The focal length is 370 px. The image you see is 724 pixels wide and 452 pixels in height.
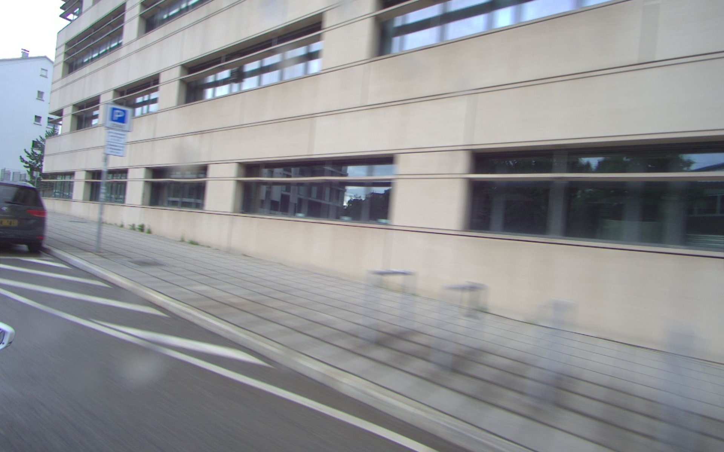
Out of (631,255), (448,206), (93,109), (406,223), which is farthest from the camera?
(93,109)

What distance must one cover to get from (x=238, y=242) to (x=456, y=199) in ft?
25.8

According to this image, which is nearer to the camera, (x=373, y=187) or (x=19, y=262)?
(x=19, y=262)

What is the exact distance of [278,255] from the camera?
37.7 ft

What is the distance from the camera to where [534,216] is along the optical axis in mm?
7753

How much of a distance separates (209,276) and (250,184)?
610 cm

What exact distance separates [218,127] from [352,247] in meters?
7.80

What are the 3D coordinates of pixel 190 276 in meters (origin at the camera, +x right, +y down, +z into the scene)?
(-3.68, 0.82, 7.89)

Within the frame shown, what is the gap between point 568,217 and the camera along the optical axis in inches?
290

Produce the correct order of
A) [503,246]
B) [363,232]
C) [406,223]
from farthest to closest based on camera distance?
[363,232] > [406,223] > [503,246]

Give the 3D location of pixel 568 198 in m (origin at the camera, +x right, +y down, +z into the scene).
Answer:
(4.05, -0.73, 7.38)

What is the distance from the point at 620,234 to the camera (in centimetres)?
686

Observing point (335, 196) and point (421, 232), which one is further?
point (335, 196)

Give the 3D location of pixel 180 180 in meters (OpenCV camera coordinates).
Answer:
(-7.55, -2.20, 15.36)

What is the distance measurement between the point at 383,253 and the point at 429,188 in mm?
1909

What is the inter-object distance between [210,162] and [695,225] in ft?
46.0

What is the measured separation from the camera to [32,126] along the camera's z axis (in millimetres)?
42089

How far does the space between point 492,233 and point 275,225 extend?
21.6 ft

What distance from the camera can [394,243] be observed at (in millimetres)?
9019

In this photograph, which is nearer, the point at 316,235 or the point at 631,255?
the point at 631,255

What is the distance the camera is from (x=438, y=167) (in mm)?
8430

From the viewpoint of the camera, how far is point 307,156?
1097 centimetres

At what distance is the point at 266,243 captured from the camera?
11874mm
